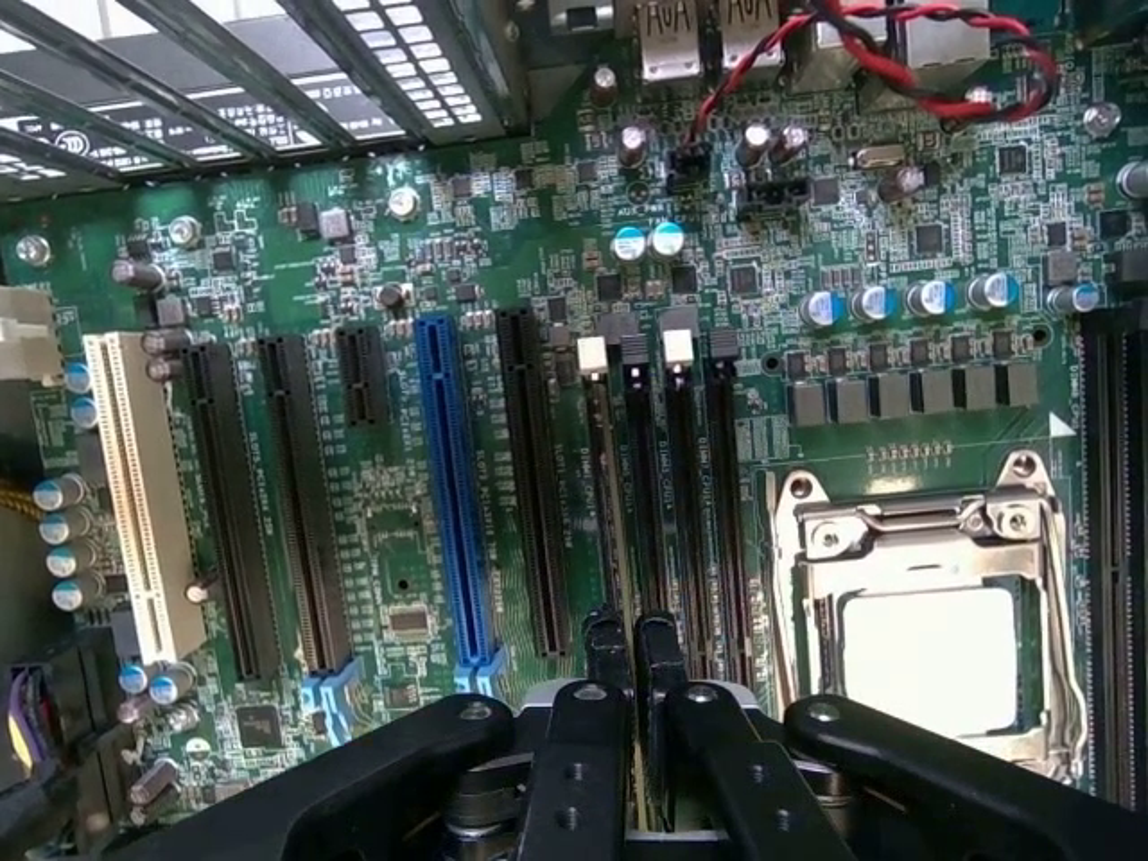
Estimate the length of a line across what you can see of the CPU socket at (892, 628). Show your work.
True span ~ 7.3 cm
Opposite edges: (775, 639), (1066, 613)
Apparent span = sqrt((1066 - 775)**2 + (639 - 613)**2) = 292 px
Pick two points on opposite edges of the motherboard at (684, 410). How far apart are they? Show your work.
True span ~ 28.1 cm
Opposite edges: (37, 427), (1118, 400)
Apparent span = sqrt((1118 - 37)**2 + (427 - 400)**2) = 1081 px
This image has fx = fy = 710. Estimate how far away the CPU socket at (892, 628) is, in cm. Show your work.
Depth = focal length * true span / apparent span = 710 * 7.3 / 292 = 17.8 cm
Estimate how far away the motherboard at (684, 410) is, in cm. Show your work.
Depth = focal length * true span / apparent span = 710 * 28.1 / 1081 = 18.5 cm
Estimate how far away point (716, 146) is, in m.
0.17
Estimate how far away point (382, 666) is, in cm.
19.3
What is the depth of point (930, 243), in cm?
17.2
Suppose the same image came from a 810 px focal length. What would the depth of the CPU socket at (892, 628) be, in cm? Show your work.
Depth = focal length * true span / apparent span = 810 * 7.3 / 292 = 20.2 cm
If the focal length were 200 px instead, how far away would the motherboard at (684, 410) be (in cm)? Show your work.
Depth = focal length * true span / apparent span = 200 * 28.1 / 1081 = 5.2 cm
